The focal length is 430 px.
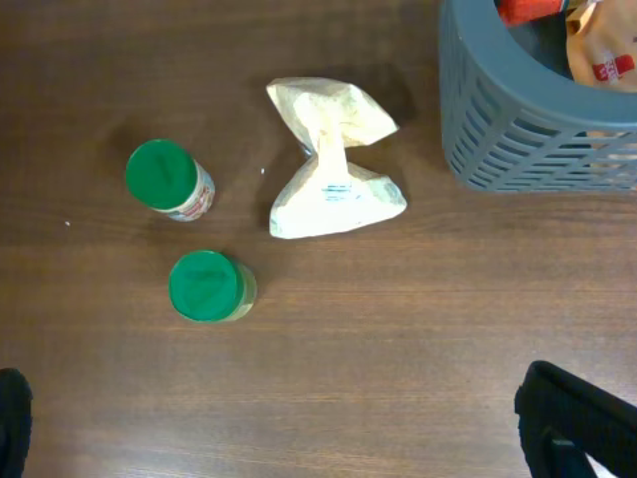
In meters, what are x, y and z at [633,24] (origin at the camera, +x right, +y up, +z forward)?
(0.271, 0.185, 0.381)

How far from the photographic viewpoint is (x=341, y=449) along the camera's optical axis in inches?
16.94

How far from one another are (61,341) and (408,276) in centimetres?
39.5

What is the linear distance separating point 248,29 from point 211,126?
131 millimetres

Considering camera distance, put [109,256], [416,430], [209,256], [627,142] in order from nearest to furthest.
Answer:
1. [627,142]
2. [209,256]
3. [416,430]
4. [109,256]

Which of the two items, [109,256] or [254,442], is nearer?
[254,442]

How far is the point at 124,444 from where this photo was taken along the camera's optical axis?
1.478 ft

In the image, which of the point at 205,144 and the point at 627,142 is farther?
the point at 205,144

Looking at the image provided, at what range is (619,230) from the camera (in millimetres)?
442

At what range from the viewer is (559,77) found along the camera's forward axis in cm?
18.6

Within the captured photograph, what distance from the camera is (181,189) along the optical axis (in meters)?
0.409

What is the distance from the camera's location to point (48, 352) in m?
0.476

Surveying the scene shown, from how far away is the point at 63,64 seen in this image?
21.30 inches

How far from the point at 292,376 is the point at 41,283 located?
316mm

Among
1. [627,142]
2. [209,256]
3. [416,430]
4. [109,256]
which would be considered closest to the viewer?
[627,142]

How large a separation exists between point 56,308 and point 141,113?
25.3 cm

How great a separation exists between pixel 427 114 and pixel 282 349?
11.83 inches

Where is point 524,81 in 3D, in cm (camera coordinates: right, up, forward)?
(8.8, 6.7, 18.8)

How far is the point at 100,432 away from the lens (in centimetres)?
45.5

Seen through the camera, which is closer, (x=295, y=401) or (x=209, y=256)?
(x=209, y=256)

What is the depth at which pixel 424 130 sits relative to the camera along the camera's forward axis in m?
0.479

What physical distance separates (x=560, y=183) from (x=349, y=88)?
8.38 inches

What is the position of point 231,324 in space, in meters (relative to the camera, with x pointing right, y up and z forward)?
(-0.095, -0.092, 0.462)
